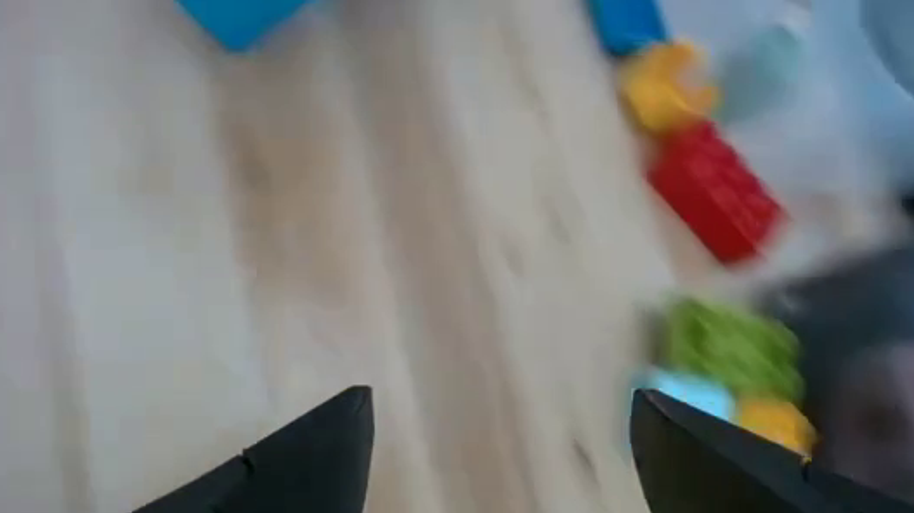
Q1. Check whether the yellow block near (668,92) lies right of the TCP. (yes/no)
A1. yes

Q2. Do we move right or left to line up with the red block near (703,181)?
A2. right

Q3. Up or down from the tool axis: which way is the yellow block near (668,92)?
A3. up

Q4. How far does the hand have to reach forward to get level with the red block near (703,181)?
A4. ~0.151 meters

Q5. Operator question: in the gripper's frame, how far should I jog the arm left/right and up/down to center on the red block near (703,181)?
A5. 0.097 meters to the right and 0.024 meters up

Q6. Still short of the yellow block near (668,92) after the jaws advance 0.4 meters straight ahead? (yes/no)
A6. no

